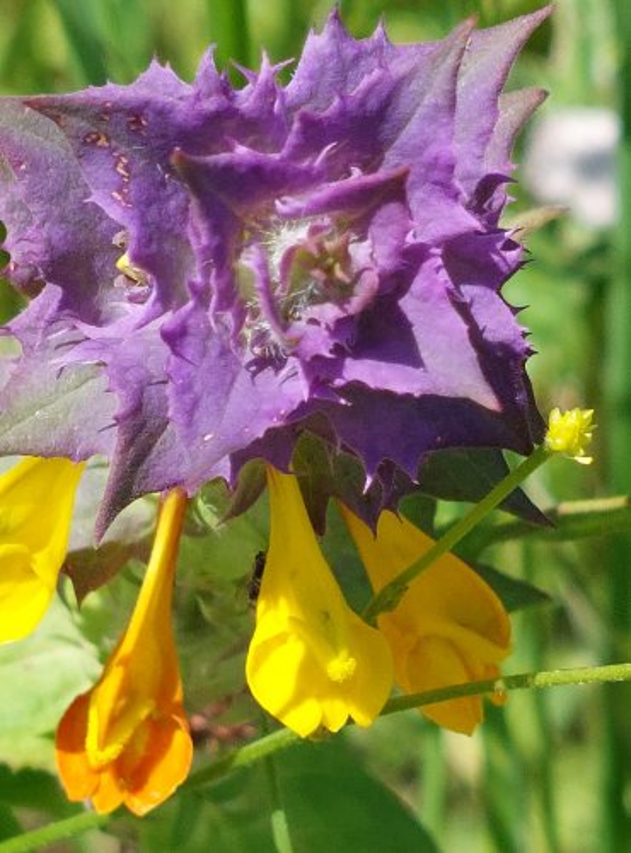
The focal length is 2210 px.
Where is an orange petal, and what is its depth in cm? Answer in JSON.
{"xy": [75, 751], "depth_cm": 11.7}
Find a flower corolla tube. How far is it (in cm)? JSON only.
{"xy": [135, 702], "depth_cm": 11.7}
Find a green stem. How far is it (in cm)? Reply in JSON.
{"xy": [454, 534], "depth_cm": 11.2}
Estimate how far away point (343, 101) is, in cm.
10.6
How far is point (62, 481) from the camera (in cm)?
12.0
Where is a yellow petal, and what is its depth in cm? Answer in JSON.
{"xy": [311, 632], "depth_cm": 11.4}
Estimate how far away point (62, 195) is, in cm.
11.2
